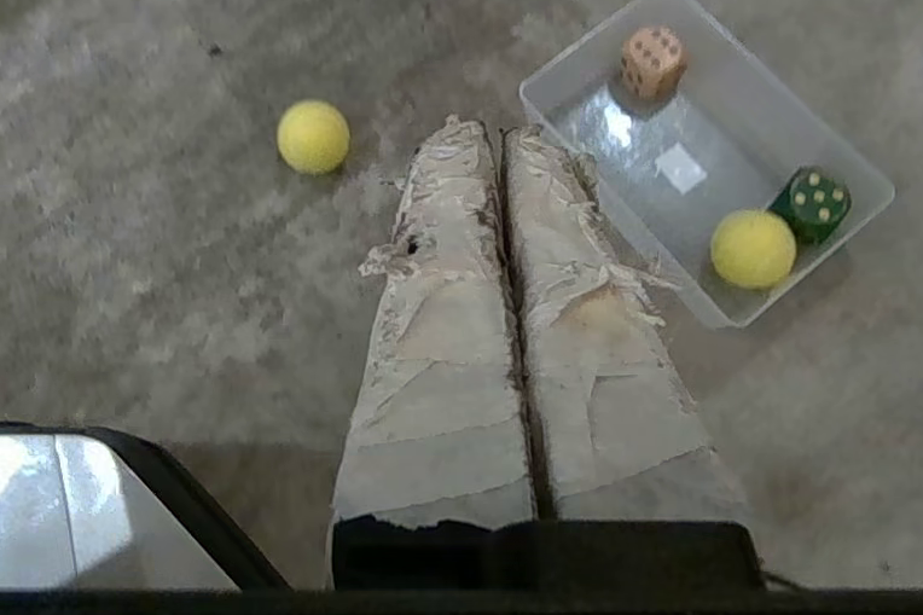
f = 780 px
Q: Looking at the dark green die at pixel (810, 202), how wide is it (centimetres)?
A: 5.3 cm
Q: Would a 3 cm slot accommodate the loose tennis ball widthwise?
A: no
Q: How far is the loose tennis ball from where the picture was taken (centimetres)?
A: 69.0 cm
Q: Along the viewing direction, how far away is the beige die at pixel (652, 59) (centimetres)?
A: 69.4 cm
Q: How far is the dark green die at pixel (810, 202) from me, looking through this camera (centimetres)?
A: 63.4 cm
